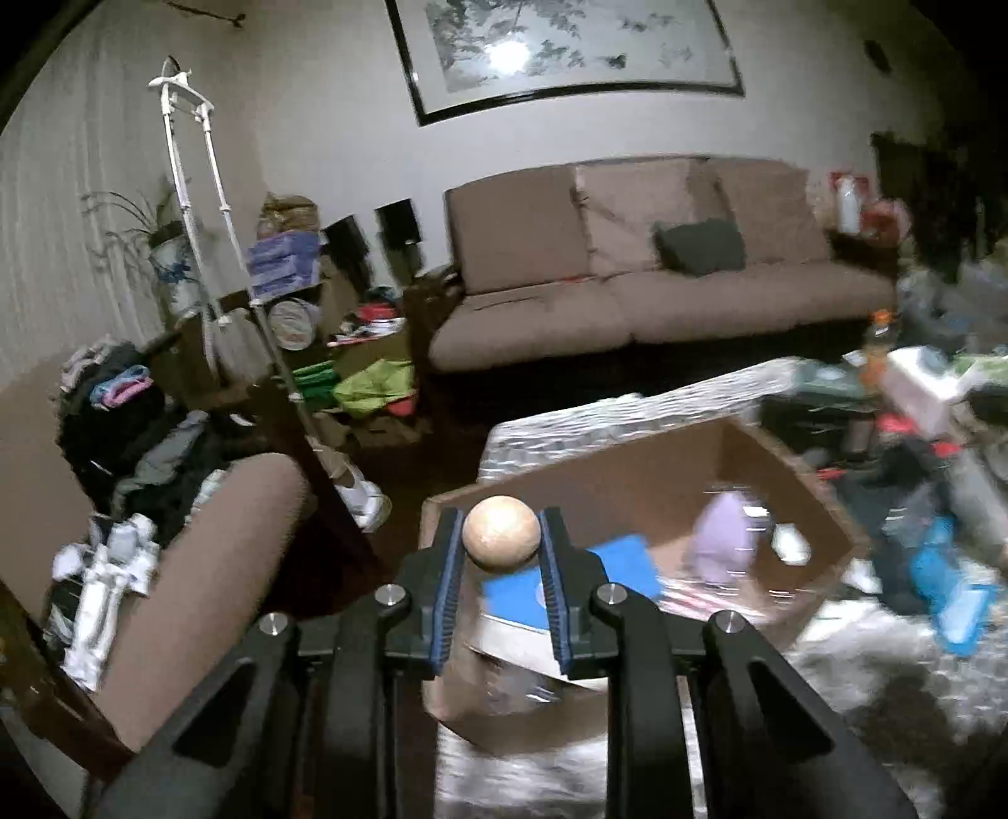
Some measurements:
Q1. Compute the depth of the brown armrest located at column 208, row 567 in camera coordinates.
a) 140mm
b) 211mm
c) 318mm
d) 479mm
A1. d)

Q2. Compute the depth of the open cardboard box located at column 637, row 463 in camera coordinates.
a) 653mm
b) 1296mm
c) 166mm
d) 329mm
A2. d)

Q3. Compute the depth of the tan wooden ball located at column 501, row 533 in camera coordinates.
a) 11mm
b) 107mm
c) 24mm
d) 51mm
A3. b)

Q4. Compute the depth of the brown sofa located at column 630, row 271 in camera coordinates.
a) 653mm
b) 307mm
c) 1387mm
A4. c)

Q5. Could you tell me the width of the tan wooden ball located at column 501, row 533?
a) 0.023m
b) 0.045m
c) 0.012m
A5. a)

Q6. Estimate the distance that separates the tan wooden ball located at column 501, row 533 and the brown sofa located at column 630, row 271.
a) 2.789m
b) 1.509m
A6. b)

